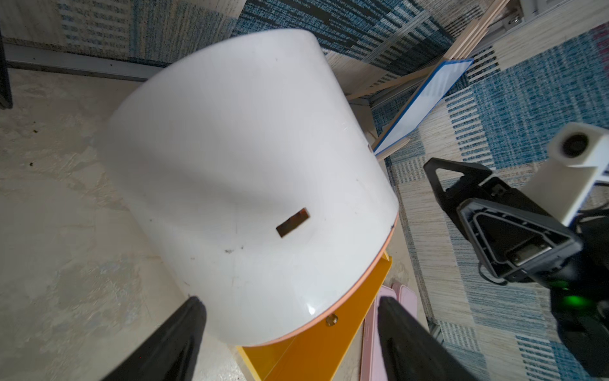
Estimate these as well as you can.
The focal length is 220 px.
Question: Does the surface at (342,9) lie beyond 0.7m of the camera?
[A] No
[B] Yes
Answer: [A]

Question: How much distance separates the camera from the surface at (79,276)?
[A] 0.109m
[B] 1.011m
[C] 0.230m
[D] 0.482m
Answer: [C]

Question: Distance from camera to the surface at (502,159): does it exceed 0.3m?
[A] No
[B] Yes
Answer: [B]

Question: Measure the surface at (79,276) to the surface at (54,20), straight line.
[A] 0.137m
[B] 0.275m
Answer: [B]

